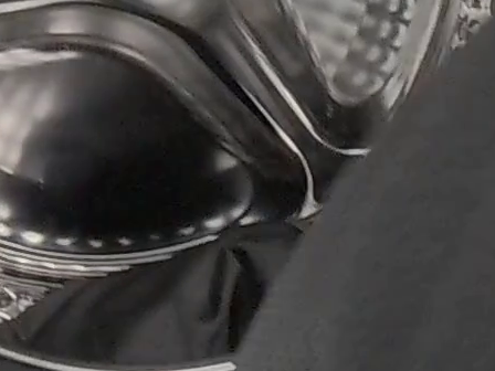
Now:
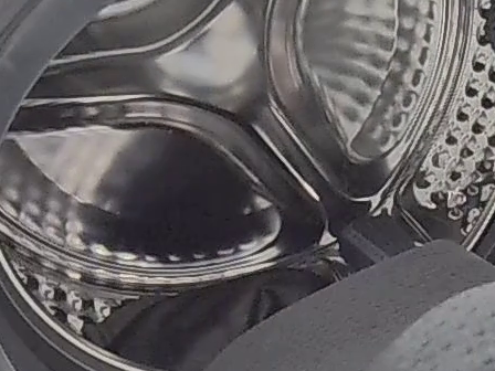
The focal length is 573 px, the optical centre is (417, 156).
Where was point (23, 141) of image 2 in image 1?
out of view
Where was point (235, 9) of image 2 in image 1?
out of view
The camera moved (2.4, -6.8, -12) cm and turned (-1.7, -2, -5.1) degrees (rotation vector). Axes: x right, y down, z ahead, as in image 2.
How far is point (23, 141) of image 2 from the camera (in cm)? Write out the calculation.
Same point in image 1: out of view, so can't triangulate
Estimated depth ~ 42.0 cm
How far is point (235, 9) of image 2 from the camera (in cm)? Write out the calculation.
Same point in image 1: out of view, so can't triangulate
Estimated depth ~ 43.6 cm
